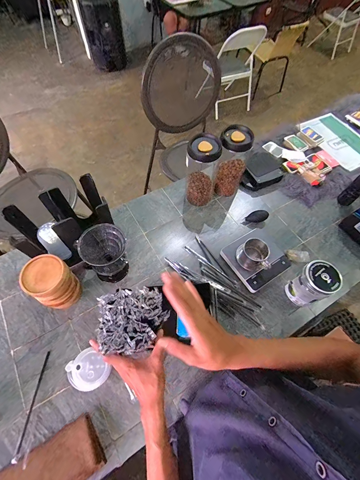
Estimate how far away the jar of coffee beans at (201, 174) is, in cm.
74.5
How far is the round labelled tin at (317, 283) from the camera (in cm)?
63.1
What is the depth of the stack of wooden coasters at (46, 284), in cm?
59.0
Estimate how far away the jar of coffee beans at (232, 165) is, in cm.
77.1
